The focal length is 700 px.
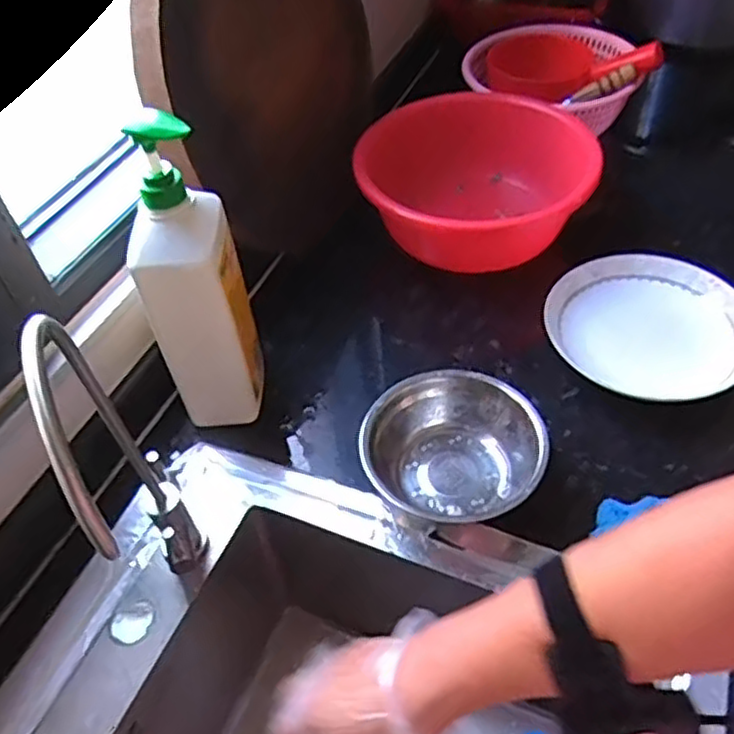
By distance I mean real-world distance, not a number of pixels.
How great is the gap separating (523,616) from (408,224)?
50.0 centimetres

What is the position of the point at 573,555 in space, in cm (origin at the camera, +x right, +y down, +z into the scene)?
(10.7, 9.7, 36.0)

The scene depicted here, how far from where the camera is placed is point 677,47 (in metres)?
1.134

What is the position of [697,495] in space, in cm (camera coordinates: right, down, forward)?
(15.6, 6.1, 32.8)

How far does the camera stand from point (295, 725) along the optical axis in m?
0.421

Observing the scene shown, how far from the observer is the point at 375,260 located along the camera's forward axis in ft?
2.658

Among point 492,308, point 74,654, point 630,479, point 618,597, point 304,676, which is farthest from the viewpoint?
point 492,308

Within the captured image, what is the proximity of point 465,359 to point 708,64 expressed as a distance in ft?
2.502

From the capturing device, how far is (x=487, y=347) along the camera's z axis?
0.748 meters

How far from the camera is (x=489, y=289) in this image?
2.673ft

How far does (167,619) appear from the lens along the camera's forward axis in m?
0.579

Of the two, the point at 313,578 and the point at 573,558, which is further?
the point at 313,578

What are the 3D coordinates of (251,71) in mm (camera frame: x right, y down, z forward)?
(-120, -307, 724)

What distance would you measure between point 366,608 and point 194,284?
0.360 meters

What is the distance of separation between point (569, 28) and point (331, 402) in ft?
2.317

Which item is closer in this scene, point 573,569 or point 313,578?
point 573,569

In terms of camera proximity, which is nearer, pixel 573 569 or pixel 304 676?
pixel 573 569

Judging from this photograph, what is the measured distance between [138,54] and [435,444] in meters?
0.440

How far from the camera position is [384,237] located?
82.1 cm

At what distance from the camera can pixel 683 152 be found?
3.978ft

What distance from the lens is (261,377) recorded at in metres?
0.702

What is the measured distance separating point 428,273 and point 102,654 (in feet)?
1.693

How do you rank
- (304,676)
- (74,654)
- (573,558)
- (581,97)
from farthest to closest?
(581,97) → (74,654) → (304,676) → (573,558)
